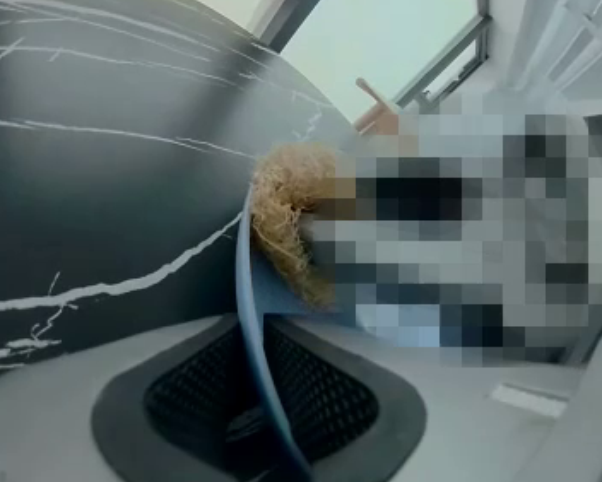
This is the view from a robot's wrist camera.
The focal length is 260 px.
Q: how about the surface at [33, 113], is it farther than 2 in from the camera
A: Yes.
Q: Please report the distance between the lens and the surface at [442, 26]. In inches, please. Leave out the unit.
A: 53.6
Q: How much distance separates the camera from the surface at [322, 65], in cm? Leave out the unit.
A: 113.5
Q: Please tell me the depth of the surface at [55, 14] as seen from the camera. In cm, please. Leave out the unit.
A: 10.0
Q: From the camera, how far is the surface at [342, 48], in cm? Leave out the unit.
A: 109.1
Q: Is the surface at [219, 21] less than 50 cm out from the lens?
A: Yes.
